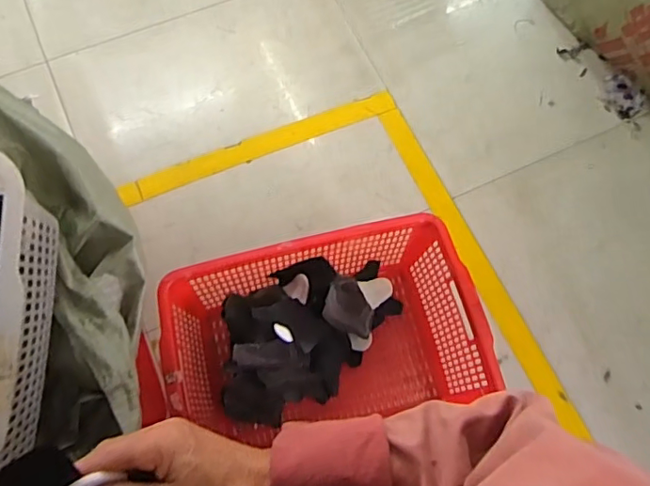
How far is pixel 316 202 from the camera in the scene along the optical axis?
1.333 m

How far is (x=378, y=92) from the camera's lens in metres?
1.419

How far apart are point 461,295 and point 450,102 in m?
0.600

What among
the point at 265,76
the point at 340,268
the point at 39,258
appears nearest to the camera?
the point at 39,258

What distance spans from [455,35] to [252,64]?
561 mm

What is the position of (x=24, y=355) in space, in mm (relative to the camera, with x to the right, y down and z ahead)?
(-339, 127, 609)

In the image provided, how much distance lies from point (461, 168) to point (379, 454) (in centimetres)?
104.2

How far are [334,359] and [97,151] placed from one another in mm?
748

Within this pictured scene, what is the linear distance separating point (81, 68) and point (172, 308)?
31.06 inches

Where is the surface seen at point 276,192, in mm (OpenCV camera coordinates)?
(-120, -125, 1324)

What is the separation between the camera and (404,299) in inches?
47.76

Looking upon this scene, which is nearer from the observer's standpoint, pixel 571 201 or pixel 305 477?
pixel 305 477

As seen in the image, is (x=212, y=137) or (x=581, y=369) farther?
(x=212, y=137)

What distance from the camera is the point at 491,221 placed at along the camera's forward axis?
4.277 ft

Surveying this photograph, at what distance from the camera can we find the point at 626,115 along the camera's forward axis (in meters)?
1.404

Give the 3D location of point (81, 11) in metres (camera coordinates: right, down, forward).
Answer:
(-0.660, -0.627, 1.454)

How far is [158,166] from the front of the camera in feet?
4.340

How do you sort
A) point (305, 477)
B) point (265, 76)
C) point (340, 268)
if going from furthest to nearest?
1. point (265, 76)
2. point (340, 268)
3. point (305, 477)

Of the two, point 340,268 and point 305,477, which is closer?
point 305,477

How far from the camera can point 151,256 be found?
4.072ft

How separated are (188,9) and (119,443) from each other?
137.1 cm

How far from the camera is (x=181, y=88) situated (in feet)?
4.601

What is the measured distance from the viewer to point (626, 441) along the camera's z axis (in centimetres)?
116.8
